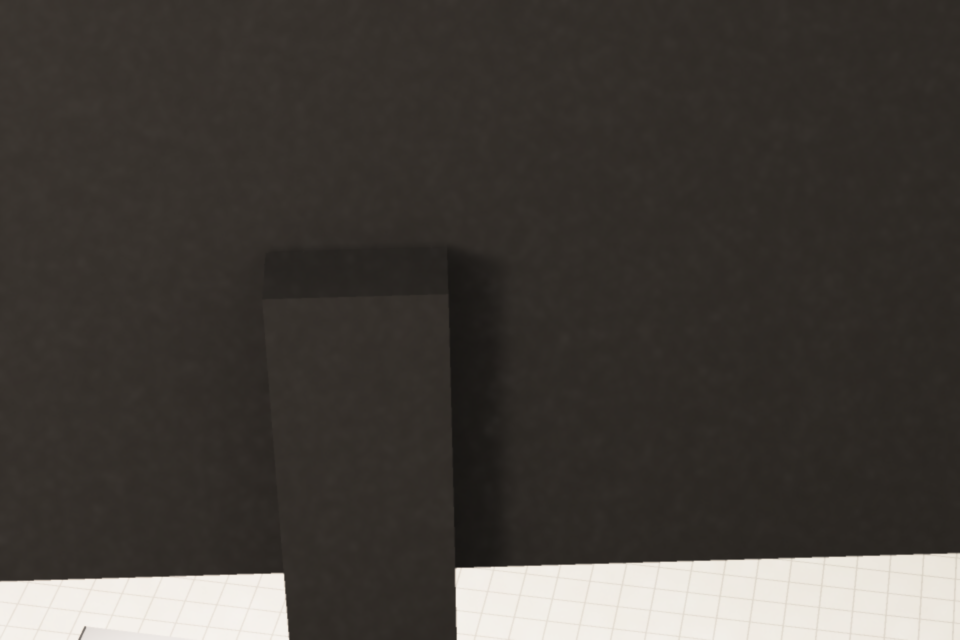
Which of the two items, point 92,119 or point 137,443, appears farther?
point 137,443

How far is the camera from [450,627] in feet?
2.636

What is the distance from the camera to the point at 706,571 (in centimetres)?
223.7

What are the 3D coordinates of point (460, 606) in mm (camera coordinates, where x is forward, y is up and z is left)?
(2203, -257, 17)

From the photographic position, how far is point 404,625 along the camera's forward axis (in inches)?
31.59

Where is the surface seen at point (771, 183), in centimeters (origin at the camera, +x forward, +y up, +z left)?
(73.9, 4.1, -8.8)

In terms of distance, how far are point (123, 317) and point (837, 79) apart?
23.0 centimetres

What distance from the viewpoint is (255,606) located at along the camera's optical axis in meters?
2.207

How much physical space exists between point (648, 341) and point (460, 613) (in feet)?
4.751

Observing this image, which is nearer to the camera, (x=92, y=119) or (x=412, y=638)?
(x=92, y=119)

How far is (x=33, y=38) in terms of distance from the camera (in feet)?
2.308

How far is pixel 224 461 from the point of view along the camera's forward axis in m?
0.794

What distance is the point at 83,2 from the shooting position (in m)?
0.697

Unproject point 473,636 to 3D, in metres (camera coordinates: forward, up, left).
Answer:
(2.171, -0.279, 0.006)

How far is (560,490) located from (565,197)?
0.114 m

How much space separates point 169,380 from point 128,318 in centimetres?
2.7

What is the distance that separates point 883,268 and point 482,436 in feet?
0.455

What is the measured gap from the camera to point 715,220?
74.6cm

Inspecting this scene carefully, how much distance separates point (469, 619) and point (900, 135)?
1499 millimetres

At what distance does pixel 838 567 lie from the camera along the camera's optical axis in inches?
88.16

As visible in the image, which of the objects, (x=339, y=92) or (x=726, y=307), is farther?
(x=726, y=307)
